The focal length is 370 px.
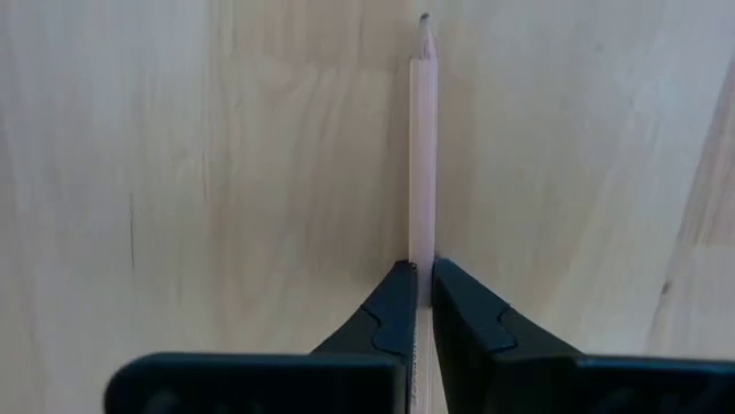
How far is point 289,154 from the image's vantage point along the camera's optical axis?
0.09m

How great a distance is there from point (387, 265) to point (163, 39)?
0.07 metres

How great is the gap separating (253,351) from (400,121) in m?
0.07

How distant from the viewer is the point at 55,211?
8.7cm

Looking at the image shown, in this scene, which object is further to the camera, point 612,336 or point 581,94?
point 612,336

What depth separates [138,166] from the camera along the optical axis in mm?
85

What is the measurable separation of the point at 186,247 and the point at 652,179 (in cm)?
12.0

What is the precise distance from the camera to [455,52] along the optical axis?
0.08m

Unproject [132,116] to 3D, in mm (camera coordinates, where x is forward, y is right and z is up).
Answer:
(82, -53, 21)

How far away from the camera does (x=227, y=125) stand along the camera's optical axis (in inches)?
3.29

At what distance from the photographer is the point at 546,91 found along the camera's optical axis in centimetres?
8.7

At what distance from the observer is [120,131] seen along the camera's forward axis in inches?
3.25

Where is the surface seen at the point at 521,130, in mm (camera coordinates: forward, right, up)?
(89, 36, 19)

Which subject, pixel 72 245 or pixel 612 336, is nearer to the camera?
pixel 72 245

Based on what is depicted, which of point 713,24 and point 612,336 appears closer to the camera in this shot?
point 713,24

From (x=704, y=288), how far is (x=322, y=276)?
0.365 feet

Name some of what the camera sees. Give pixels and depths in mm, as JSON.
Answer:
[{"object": "pale pink pencil", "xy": [422, 150], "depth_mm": 89}]

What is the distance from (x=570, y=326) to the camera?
108 mm
